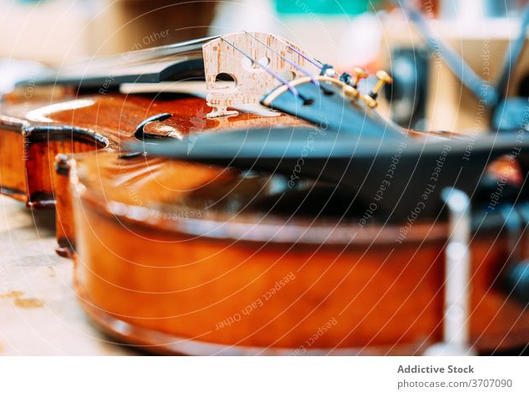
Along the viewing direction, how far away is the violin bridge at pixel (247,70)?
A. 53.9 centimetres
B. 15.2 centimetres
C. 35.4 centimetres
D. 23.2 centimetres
C
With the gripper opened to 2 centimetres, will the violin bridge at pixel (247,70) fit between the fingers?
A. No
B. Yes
A
